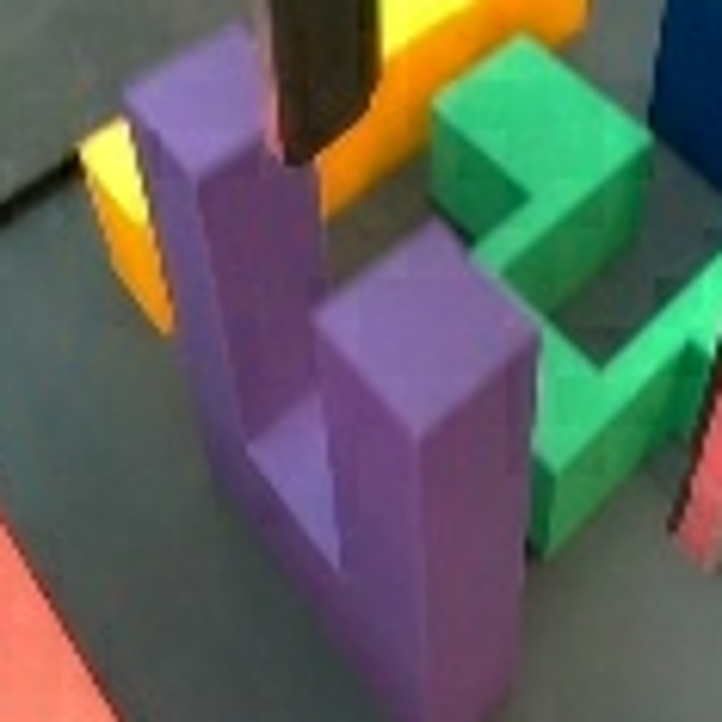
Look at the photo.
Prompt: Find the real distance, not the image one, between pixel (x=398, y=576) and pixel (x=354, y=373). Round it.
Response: It comes to 4 cm.

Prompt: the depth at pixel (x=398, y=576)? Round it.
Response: 19 cm from the camera.

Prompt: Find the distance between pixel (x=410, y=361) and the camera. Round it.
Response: 17 cm from the camera.

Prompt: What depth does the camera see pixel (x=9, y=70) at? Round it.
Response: Maybe 35 cm.

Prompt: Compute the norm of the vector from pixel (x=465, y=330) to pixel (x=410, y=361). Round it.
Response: Approximately 1 cm.

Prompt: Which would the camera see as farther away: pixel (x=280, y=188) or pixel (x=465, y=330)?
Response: I think pixel (x=280, y=188).

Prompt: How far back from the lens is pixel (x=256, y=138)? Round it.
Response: Close to 21 cm.

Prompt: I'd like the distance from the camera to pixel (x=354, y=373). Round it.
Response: 17 cm or so.

